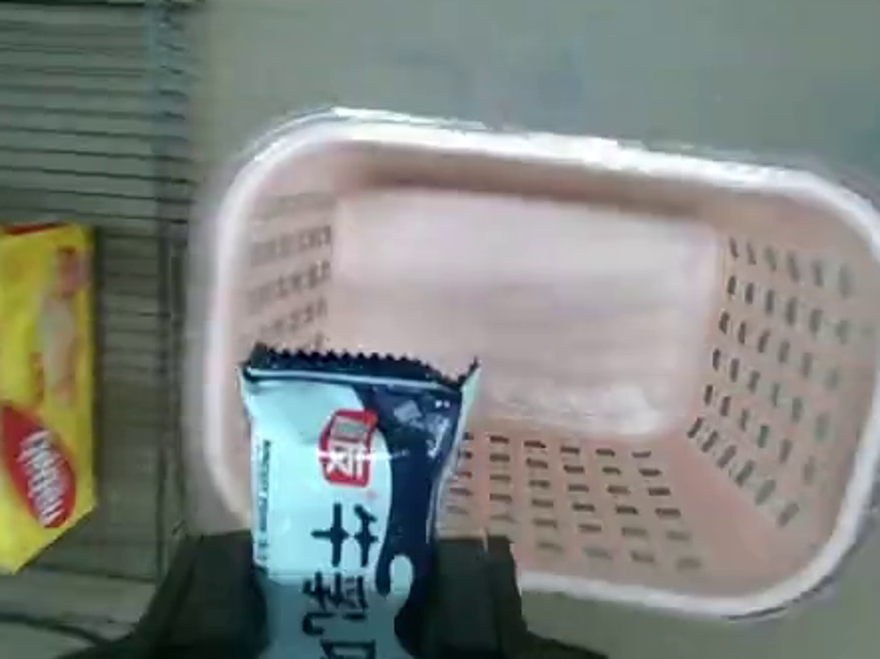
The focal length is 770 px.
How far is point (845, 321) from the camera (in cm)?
33.4
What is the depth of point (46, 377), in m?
0.466
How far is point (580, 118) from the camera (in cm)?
46.0
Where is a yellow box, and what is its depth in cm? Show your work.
Location: (18, 393)
Edge pixels: (16, 225), (25, 567)
Apparent size = sqrt((25 - 16)**2 + (567 - 225)**2) = 342 px
True size ~ 20.4 cm
Depth = focal length * true size / apparent size = 770 * 20.4 / 342 = 45.9 cm
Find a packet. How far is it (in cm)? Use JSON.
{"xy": [349, 532], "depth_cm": 11.9}
